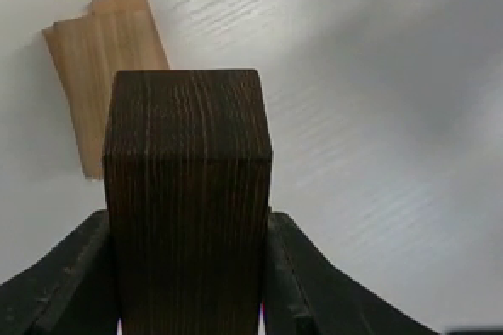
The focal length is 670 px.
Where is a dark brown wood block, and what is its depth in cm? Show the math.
Position in the image: (186, 138)
Opposite edges: (110, 218), (268, 215)
Size in the image = √((268 − 110)² + (218 − 215)²) = 158 px
Physical size ≈ 2.9 cm
Depth = focal length × physical size / size in the image = 670 × 2.9 / 158 = 12.3 cm
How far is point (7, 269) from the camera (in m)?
0.332
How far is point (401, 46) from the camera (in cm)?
33.1
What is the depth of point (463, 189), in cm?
34.8
